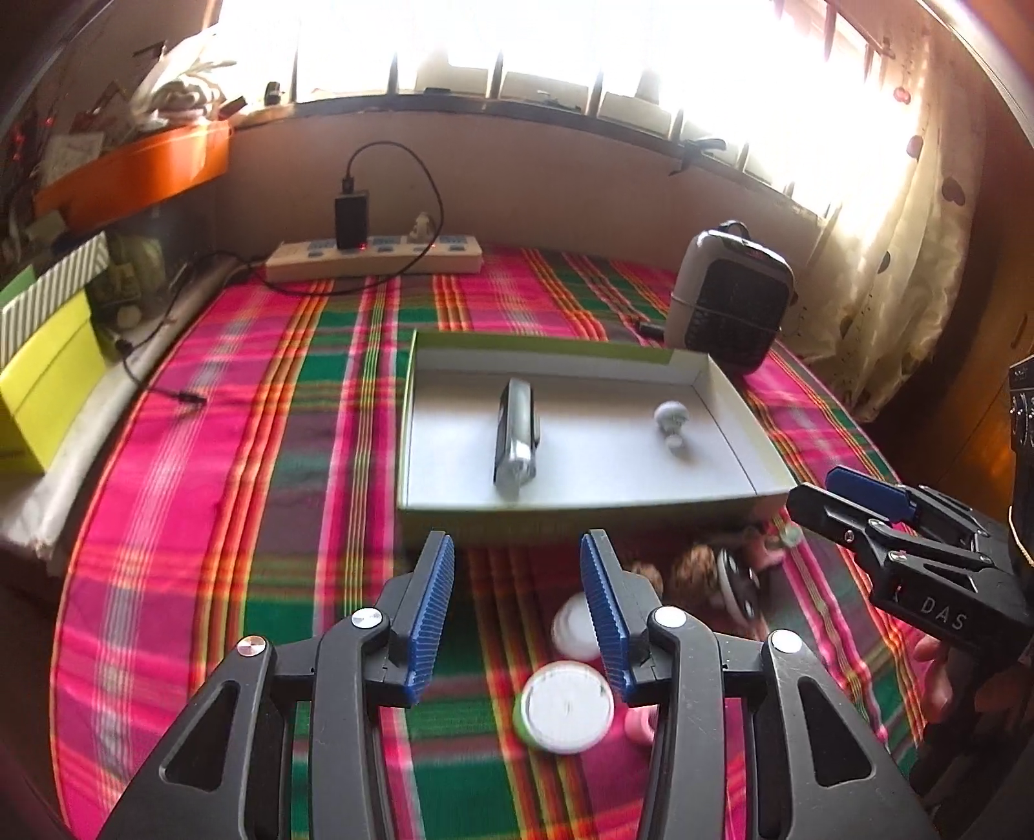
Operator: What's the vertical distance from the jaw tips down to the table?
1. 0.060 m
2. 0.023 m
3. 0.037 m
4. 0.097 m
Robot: 1
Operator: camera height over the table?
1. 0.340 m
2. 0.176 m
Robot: 2
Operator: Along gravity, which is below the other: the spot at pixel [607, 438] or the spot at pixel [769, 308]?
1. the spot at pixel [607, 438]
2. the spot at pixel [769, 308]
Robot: 1
